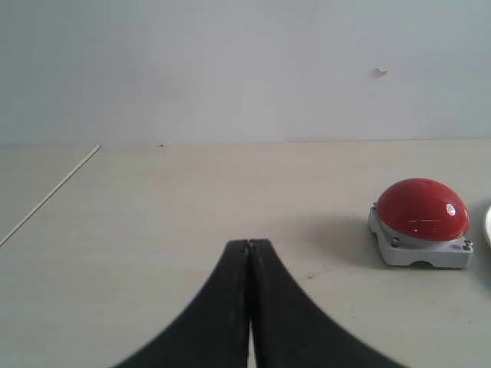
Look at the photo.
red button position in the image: (423, 211)
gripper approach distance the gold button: gold button not found
